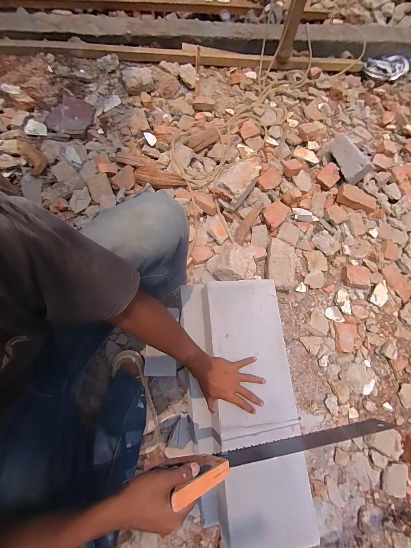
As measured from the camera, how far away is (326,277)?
0.958 meters

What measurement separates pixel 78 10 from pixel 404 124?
177.6cm

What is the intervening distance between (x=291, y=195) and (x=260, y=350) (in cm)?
69.3

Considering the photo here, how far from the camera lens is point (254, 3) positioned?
1399 millimetres

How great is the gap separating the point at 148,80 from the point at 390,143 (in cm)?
121.0

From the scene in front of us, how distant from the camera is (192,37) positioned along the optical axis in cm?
125.5

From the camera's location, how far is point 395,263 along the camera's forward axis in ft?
3.214

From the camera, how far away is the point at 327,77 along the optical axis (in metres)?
1.278

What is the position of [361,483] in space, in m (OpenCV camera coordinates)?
(0.472, 0.636, 0.725)

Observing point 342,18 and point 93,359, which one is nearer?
point 93,359

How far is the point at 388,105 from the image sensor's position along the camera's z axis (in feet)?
4.208

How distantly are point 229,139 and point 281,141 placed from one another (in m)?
0.245

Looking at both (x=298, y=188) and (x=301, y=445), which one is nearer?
(x=301, y=445)

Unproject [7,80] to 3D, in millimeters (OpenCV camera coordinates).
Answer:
(-852, -836, 1029)

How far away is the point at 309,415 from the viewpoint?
76.6cm

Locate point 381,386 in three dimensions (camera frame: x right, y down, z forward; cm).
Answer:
(60.4, 38.8, 82.1)

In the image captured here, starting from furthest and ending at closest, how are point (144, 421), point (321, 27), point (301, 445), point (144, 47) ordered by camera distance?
1. point (321, 27)
2. point (144, 47)
3. point (144, 421)
4. point (301, 445)

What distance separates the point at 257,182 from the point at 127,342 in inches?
32.17

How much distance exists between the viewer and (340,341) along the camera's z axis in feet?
2.782

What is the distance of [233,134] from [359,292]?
881 mm

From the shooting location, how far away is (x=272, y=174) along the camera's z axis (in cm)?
104.3

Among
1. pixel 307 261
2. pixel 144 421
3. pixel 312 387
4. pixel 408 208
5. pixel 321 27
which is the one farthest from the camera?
pixel 321 27

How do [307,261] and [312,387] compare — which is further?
[307,261]
